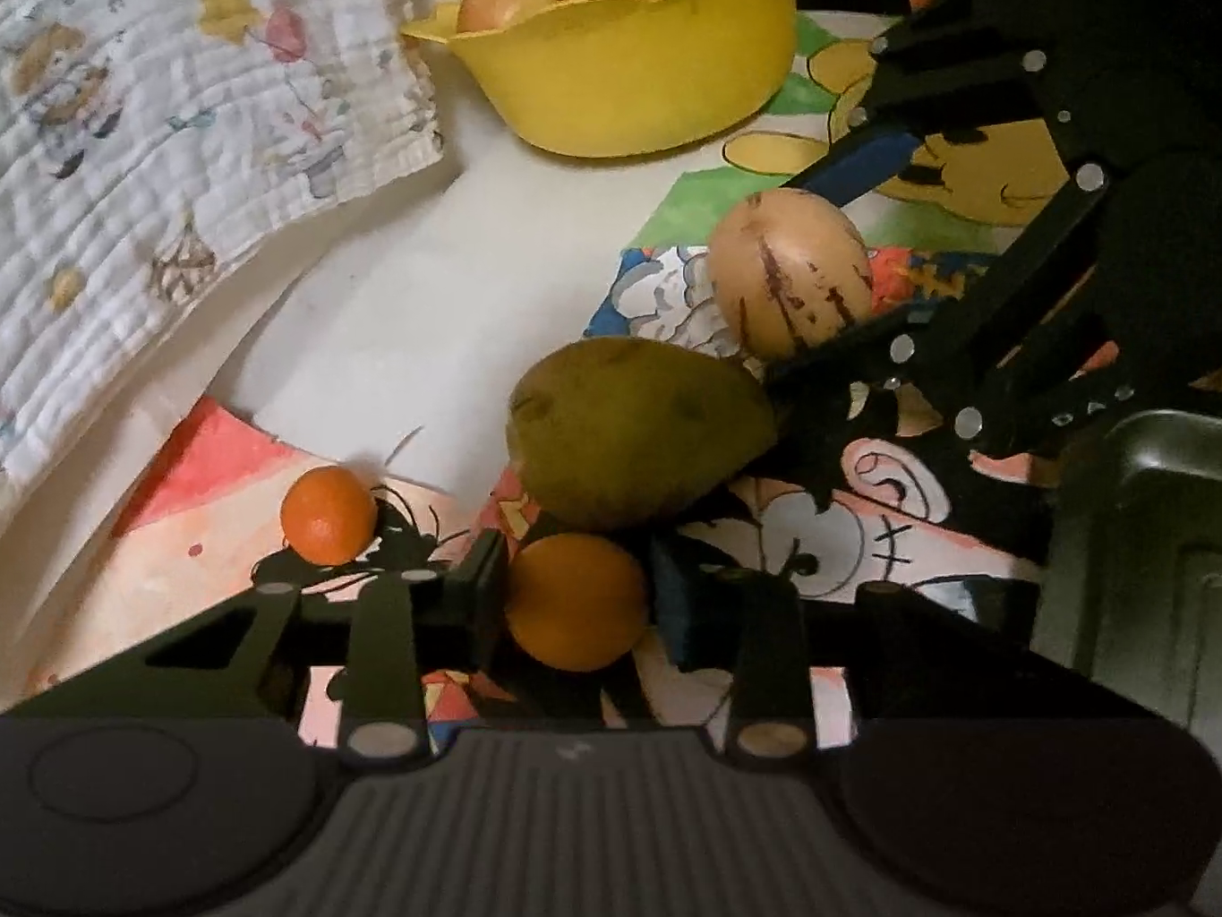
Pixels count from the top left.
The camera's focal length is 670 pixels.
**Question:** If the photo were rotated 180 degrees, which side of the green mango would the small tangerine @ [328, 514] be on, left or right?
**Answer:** Right.

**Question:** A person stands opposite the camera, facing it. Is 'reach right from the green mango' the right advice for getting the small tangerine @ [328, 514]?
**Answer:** Yes.

